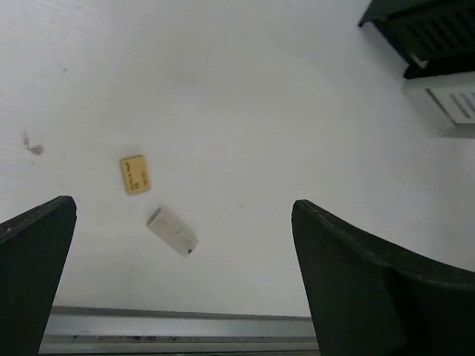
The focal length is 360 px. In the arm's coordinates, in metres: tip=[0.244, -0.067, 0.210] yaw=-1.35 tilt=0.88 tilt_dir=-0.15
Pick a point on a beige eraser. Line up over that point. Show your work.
Beige eraser: at (134, 167)
Where the gripper would land: (103, 166)
Offset right in the image ≈ 0.026 m
Offset up in the image ≈ -0.001 m
Image right, in the arm's axes = (cos(yaw), sin(yaw)) = (cos(-1.35), sin(-1.35)) = (0.219, -0.976)
Image up, in the arm's axes = (-sin(yaw), cos(yaw)) = (0.976, 0.219)
Move = offset right * image right + offset up * image up = 0.026 * (0.219, -0.976) + (-0.001) * (0.976, 0.219) = (0.005, -0.026) m
Goal = tip + move = (0.244, -0.067) + (0.005, -0.026) = (0.249, -0.093) m
Distance to move = sqrt(0.005^2 + (-0.026)^2) = 0.026 m
Lined up before the move (within 0.02 m)? 0.026 >= 0.02, so no
